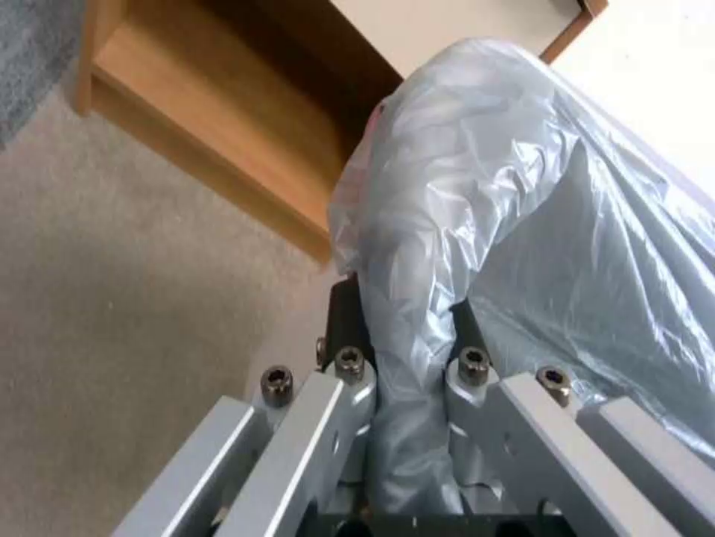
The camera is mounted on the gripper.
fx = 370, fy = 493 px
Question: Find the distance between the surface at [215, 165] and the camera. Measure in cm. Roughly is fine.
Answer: Roughly 49 centimetres.

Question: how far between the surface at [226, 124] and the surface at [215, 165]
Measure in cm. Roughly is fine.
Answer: It's about 4 centimetres.

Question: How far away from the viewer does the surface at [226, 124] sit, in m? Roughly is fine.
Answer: Roughly 0.49 metres from the viewpoint.

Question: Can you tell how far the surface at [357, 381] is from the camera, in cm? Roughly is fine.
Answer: The surface at [357, 381] sits about 10 centimetres away.

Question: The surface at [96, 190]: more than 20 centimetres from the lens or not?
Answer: Yep

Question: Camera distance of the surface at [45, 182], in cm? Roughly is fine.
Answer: 39 centimetres or so.

